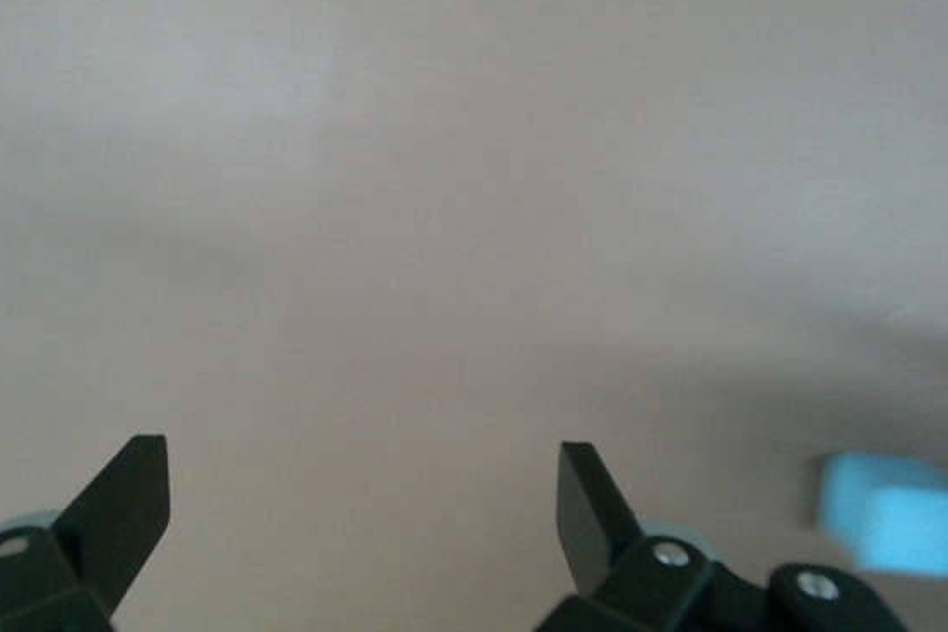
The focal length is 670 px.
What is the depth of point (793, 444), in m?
0.526
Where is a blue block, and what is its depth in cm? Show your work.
Position in the image: (885, 512)
Endpoints: (879, 570), (889, 456)
Span in pixels = √((889 - 879)² + (570 - 456)²) = 114 px
Physical span ≈ 8.4 cm
Depth = focal length · physical span / span in pixels = 670 · 8.4 / 114 = 49.4 cm
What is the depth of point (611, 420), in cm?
54.5
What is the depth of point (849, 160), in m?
0.505
